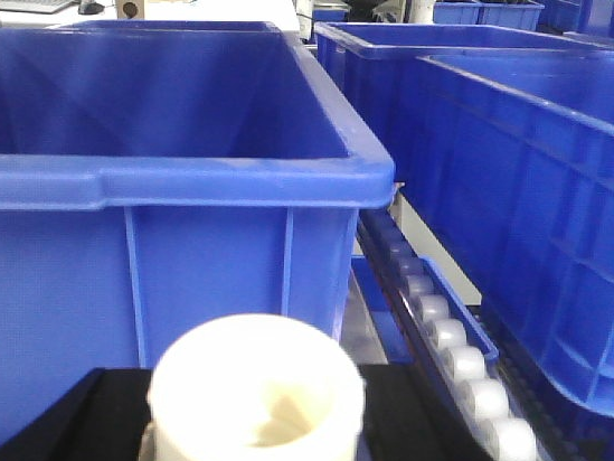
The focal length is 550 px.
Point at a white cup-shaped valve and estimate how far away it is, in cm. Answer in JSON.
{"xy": [255, 396], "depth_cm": 9.3}
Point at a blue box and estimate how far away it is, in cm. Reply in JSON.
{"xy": [112, 190], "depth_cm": 21.0}
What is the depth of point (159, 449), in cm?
8.1
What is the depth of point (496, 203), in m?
0.424
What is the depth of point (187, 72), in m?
0.627
